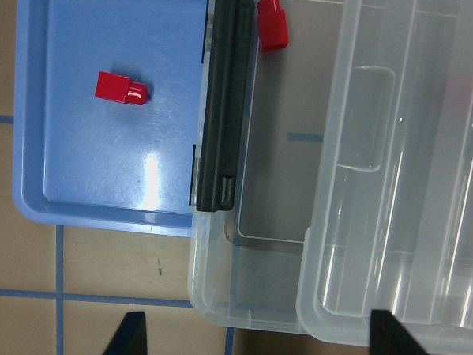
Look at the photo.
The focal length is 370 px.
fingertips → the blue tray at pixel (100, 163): 375 millimetres.
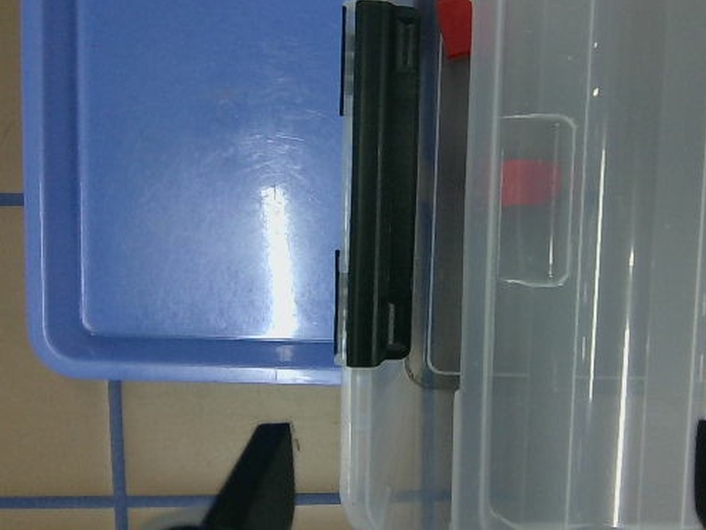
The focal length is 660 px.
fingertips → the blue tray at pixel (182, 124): 398 millimetres.
